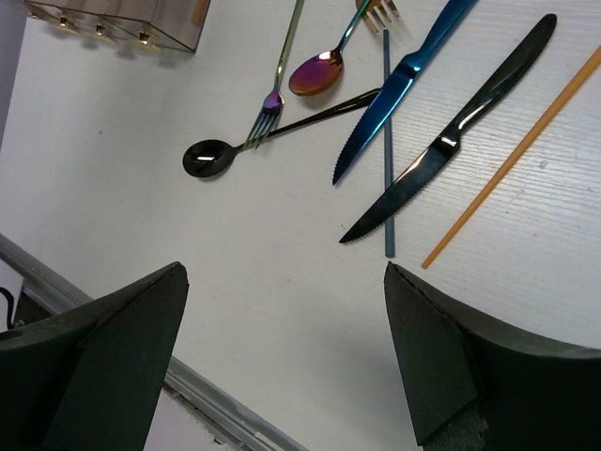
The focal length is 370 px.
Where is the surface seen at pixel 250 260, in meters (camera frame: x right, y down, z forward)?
(-0.049, 0.029, 0.361)

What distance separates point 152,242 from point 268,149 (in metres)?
0.182

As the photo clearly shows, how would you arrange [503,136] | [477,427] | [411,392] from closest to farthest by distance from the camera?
1. [477,427]
2. [411,392]
3. [503,136]

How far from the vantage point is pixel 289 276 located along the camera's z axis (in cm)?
34.0

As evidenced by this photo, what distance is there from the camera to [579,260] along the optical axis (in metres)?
0.238

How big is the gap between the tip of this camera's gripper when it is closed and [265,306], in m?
0.211

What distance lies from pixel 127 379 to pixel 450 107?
0.908 feet

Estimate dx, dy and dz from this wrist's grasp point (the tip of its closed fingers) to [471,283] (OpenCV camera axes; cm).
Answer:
(13.2, 2.2, 11.9)

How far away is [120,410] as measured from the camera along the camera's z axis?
9.5 centimetres

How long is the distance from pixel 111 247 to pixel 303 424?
0.316 m

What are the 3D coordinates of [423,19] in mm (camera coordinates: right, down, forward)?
(98, -169, 291)

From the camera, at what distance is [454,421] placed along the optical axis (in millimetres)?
82

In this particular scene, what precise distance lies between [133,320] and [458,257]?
0.778 feet

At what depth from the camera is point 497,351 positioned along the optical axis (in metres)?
0.066

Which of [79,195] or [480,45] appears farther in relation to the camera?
[79,195]

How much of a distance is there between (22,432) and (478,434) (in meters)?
0.087

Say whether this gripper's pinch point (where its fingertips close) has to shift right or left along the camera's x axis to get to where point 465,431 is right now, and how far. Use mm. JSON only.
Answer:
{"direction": "right", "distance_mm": 42}

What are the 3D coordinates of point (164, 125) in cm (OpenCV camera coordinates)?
(-15.7, -12.2, 42.3)

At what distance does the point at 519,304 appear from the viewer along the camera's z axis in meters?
0.254

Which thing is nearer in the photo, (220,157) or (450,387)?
(450,387)

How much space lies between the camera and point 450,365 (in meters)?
0.085

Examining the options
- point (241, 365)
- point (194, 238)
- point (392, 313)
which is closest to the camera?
point (392, 313)

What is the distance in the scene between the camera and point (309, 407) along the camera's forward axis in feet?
1.070

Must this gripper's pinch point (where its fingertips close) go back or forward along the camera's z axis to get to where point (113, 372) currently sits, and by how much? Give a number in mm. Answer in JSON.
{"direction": "back", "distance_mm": 58}

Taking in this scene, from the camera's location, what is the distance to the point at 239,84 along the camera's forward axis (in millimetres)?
374

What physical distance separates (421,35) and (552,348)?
0.948 feet
